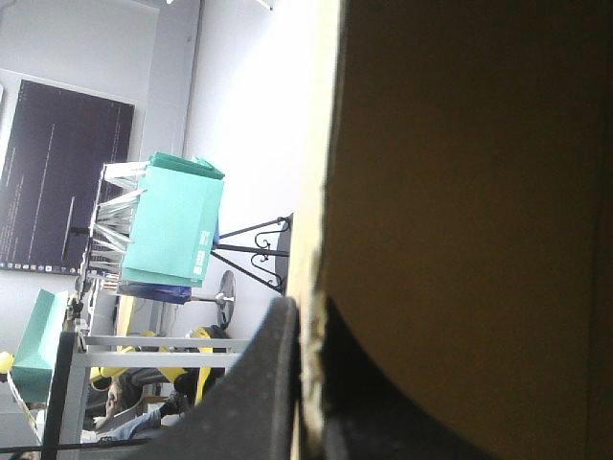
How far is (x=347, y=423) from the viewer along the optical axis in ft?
0.218

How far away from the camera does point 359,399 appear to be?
7.3 centimetres

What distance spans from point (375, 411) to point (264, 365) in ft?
0.073

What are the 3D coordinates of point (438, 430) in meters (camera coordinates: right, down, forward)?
(0.018, 0.030, 0.065)

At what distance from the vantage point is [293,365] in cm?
8.9

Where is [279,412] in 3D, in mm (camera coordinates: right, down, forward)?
(-3, 30, 69)

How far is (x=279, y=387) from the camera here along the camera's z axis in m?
0.076

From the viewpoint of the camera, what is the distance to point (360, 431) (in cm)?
6.4

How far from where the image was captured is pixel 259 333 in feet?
0.315

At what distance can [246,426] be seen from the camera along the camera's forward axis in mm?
65

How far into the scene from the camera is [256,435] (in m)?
0.063

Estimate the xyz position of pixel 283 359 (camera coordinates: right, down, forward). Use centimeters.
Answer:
(-0.3, 2.8, 8.6)

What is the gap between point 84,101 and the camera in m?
4.238
